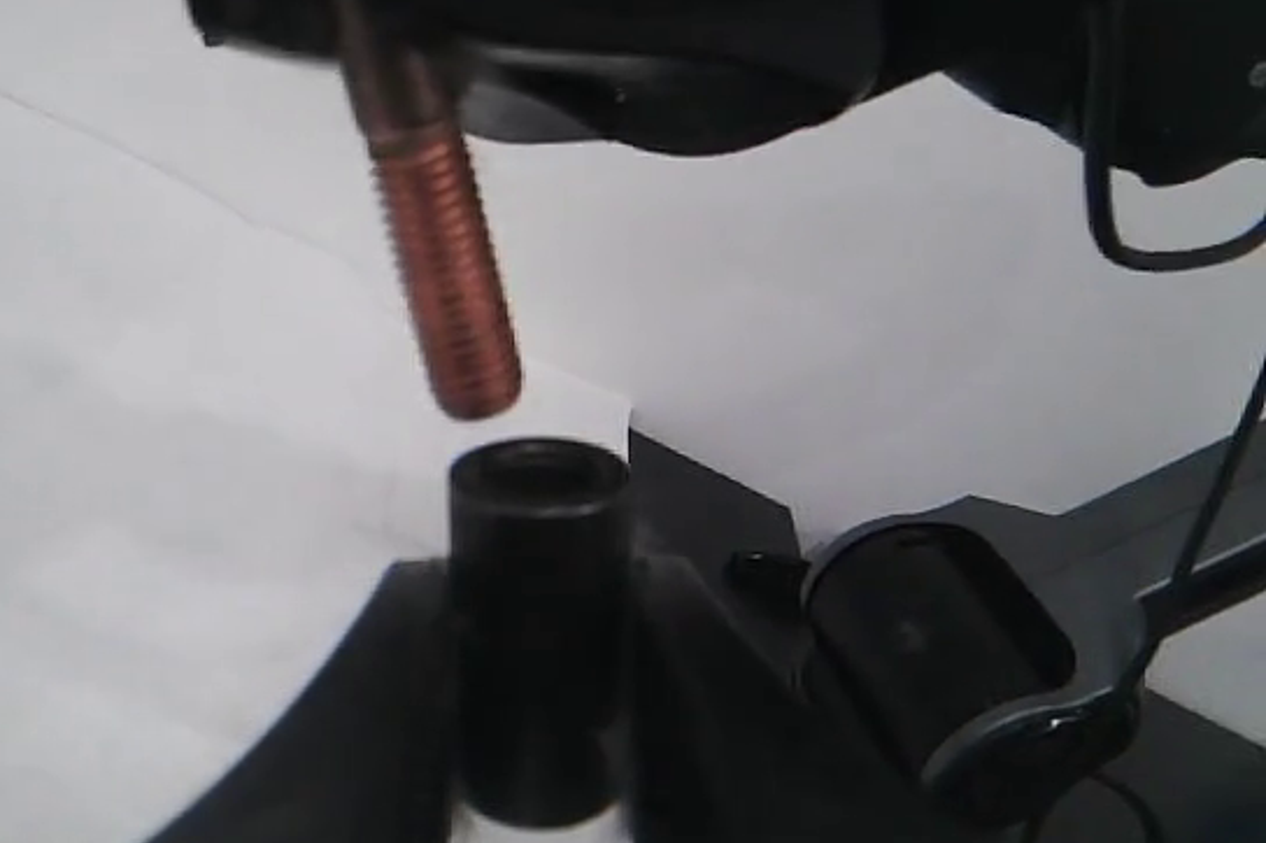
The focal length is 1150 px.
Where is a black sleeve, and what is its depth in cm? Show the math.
Position in the image: (538, 625)
Edges: (541, 438), (541, 827)
Apparent size = 827 - 438 = 389 px
Real size ≈ 3.6 cm
Distance from the camera = focal length × real size / apparent size = 1150 × 3.6 / 389 = 10.6 cm
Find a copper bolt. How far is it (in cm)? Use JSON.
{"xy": [443, 254], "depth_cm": 13.0}
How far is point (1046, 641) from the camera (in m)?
0.333
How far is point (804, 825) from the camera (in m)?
0.070
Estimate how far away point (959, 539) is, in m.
0.370
